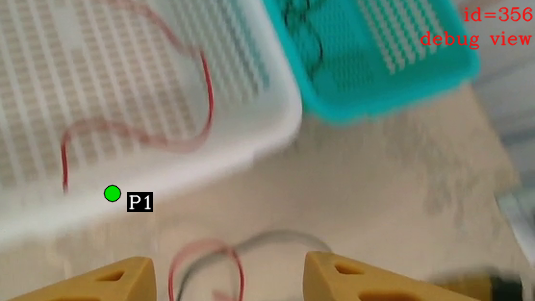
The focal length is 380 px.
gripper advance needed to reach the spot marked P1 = 10.8 cm
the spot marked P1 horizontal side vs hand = left
